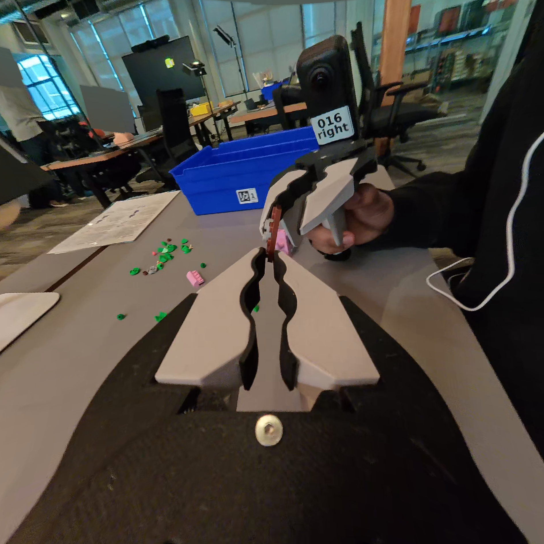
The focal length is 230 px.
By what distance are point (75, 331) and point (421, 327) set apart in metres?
0.41

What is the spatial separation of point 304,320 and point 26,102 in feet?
16.16

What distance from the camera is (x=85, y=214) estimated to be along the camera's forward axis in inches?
123.27

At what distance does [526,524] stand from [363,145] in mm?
269

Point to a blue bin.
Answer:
(236,176)

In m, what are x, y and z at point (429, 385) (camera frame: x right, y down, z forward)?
(0.043, 0.031, 0.063)

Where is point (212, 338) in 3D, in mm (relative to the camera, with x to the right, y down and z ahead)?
(-20, 22, 76)

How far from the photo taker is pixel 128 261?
0.43 m

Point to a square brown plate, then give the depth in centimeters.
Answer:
[274, 233], 14.3 centimeters

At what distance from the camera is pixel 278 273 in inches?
5.04

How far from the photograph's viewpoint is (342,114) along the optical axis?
0.23 m

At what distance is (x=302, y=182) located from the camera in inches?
8.31

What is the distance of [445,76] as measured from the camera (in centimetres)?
453.6

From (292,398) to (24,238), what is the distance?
157.83 inches

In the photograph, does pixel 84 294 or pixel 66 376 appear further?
pixel 84 294

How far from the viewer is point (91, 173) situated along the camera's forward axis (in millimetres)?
2113

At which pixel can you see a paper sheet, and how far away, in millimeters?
(123, 218), 606 millimeters

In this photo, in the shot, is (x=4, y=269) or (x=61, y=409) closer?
(x=61, y=409)

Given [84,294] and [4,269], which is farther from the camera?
[4,269]

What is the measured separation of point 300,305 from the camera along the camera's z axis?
90mm
